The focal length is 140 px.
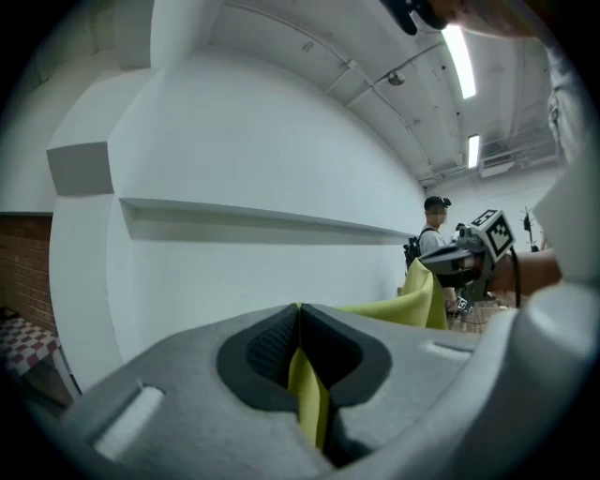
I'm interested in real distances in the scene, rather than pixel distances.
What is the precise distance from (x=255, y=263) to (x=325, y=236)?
0.55 metres

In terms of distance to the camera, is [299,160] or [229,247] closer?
[229,247]

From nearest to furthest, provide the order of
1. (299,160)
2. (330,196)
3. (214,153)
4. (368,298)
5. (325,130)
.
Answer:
(214,153)
(299,160)
(330,196)
(325,130)
(368,298)

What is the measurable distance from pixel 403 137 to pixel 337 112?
57.18 inches

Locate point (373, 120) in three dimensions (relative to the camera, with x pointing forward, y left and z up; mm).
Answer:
(1569, -1060, 1707)

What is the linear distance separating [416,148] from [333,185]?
253.2 cm

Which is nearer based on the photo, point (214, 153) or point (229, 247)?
point (214, 153)

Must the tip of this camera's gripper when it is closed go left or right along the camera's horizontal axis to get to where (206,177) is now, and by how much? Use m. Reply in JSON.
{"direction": "left", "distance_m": 0.410}

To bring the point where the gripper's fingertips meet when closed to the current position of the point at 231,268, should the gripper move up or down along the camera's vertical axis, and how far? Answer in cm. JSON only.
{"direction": "down", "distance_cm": 10.6}

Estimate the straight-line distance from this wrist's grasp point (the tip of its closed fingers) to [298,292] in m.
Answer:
0.81

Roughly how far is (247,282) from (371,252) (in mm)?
1216

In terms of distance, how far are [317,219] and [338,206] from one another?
0.637 feet

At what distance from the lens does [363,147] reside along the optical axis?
4.431 feet

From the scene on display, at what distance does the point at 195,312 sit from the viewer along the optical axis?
21.68 inches

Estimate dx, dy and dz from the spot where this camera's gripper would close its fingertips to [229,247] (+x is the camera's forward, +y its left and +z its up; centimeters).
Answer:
(57.5, 37.6, 0.0)

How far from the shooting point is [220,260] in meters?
0.66

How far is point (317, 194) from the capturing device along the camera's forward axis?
84.4 centimetres

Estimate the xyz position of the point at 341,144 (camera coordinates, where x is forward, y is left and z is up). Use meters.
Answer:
(1.112, -0.369, 0.836)

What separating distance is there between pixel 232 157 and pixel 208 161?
4.58 inches

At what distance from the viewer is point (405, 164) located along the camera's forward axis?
2406 mm

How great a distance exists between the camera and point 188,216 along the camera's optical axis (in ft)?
1.94

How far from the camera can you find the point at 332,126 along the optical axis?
3.596 feet

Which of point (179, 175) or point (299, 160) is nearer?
point (179, 175)

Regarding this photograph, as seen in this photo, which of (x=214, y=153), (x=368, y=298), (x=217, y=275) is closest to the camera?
(x=214, y=153)

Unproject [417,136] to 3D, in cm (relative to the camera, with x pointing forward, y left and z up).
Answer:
(180.8, -214.4, 186.1)

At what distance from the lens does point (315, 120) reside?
0.97m

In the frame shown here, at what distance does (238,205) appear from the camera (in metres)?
0.58
